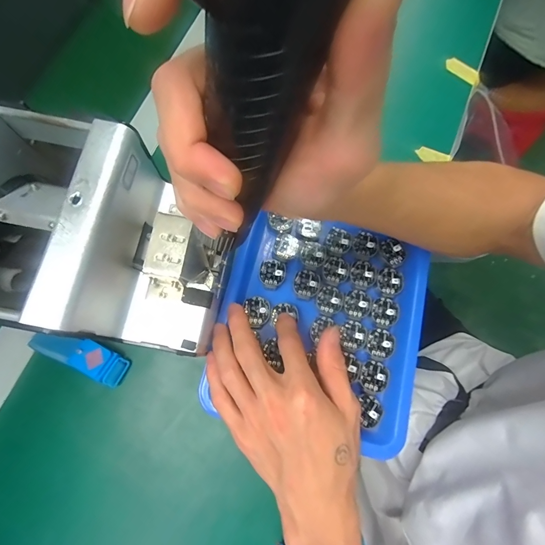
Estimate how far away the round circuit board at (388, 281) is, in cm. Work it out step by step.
Edges: (390, 267), (390, 297)
Real span ≈ 2.8 cm
Apparent span = 297 - 267 = 30 px
Focal length ≈ 330 px
Distance from the camera = focal length · real span / apparent span = 330 · 2.8 / 30 = 30.8 cm
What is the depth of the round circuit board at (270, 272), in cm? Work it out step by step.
Edges: (273, 258), (273, 289)
Real span ≈ 2.8 cm
Apparent span = 289 - 258 = 31 px
Distance from the camera = focal length · real span / apparent span = 330 · 2.8 / 31 = 29.8 cm
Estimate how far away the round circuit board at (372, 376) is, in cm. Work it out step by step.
Edges: (373, 360), (373, 393)
Real span ≈ 2.9 cm
Apparent span = 393 - 360 = 33 px
Distance from the camera = focal length · real span / apparent span = 330 · 2.9 / 33 = 29.0 cm
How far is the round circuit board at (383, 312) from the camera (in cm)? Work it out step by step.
Edges: (385, 297), (385, 328)
Real span ≈ 2.9 cm
Apparent span = 328 - 297 = 31 px
Distance from the camera = focal length · real span / apparent span = 330 · 2.9 / 31 = 30.9 cm
